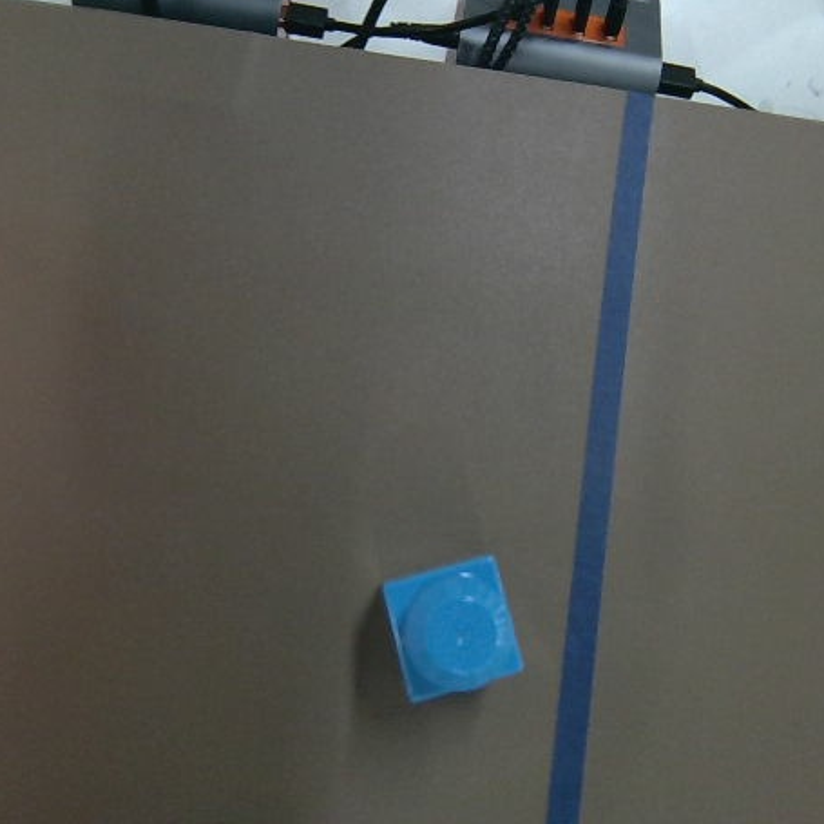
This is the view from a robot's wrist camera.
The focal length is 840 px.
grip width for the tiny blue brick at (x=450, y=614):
3 centimeters
